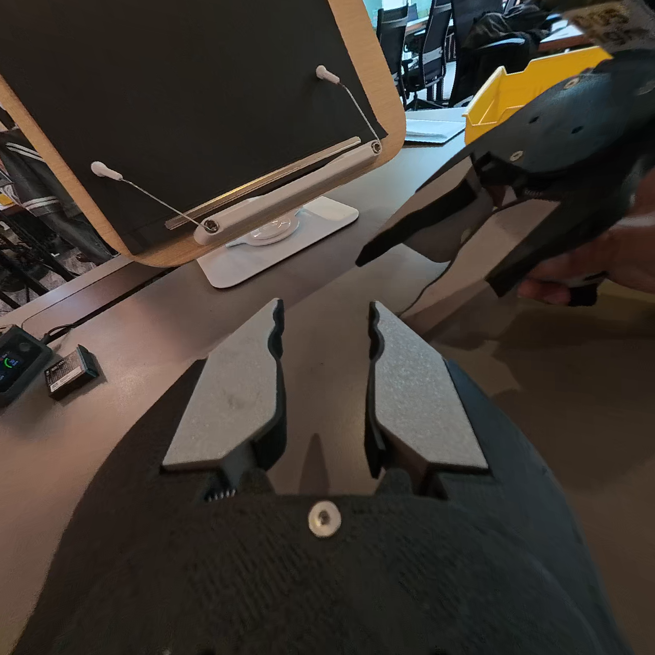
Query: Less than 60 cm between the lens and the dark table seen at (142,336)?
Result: yep
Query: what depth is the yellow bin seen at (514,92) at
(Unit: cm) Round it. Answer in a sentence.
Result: From the look of it, the yellow bin seen at (514,92) is 36 cm from the camera.
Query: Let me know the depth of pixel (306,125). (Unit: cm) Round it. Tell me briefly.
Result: Pixel (306,125) sits 28 cm from the camera.
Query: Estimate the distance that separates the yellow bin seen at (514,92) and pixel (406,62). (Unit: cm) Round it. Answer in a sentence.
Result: A straight line from the yellow bin seen at (514,92) to pixel (406,62) would be 376 cm long.
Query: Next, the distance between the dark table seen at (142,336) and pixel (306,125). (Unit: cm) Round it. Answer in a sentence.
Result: The direct distance between the dark table seen at (142,336) and pixel (306,125) works out to 28 cm.
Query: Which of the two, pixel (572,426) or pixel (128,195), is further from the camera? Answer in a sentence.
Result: Of pixel (572,426) and pixel (128,195), the more remote from the camera is pixel (128,195).
